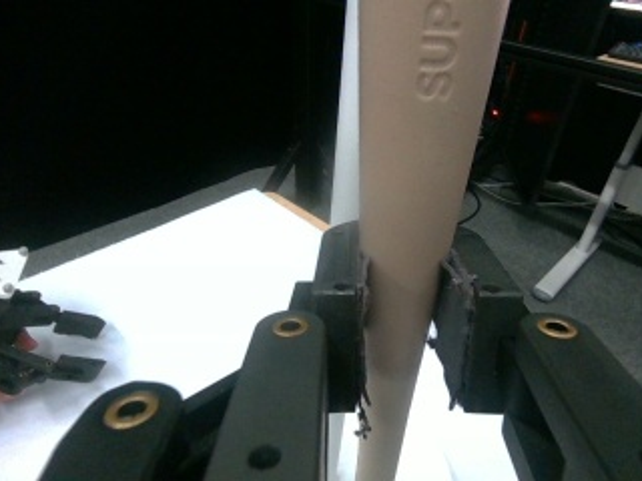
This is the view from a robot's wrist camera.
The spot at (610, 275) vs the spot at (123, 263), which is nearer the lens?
spot at (123, 263)
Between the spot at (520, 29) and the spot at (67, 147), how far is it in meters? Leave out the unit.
1.71
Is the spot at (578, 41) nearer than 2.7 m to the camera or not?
Yes.
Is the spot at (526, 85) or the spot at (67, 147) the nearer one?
spot at (67, 147)
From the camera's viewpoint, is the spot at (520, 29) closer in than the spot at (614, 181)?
No.
